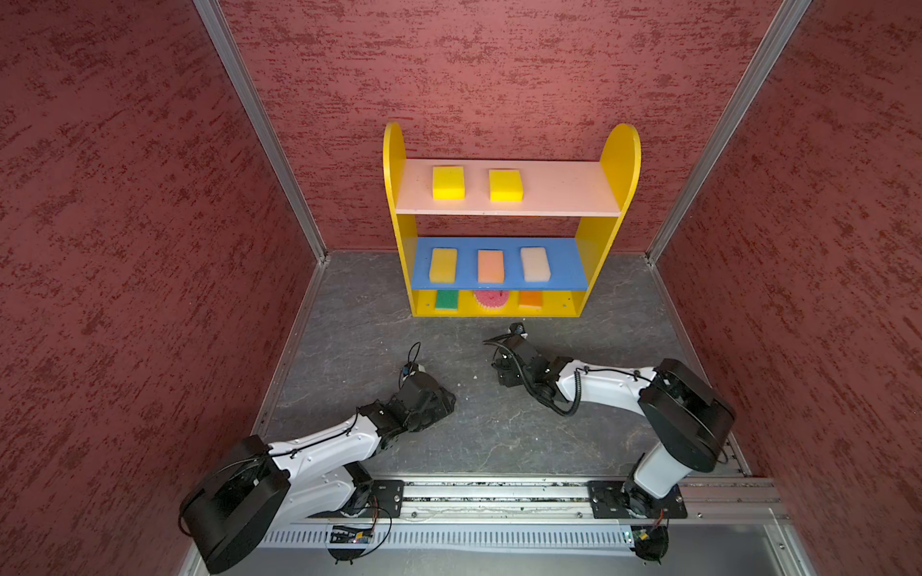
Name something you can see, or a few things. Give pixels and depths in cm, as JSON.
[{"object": "salmon pink sponge", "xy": [491, 262], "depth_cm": 98.3}, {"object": "green yellow sponge", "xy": [446, 299], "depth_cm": 107.1}, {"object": "dark yellow sponge", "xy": [443, 267], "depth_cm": 98.0}, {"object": "pale pink sponge", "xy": [536, 263], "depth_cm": 99.1}]
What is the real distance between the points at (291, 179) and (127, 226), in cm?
51.1
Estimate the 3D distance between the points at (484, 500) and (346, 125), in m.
0.97
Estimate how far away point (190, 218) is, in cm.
69.8
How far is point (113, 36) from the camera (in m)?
0.54
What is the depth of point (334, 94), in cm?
86.0
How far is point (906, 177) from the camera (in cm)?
54.4
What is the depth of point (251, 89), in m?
0.84
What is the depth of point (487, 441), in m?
0.84
